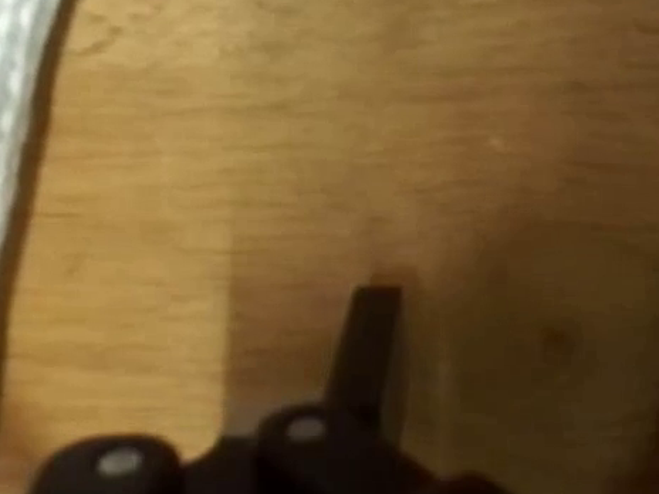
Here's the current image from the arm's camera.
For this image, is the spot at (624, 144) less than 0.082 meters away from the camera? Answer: Nope
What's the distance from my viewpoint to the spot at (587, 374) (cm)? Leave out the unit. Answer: 16.6
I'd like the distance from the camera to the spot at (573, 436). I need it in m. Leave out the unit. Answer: 0.168
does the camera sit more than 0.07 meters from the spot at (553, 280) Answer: Yep
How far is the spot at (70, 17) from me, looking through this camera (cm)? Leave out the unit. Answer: 17.1
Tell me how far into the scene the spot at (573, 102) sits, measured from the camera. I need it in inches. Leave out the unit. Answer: 6.4
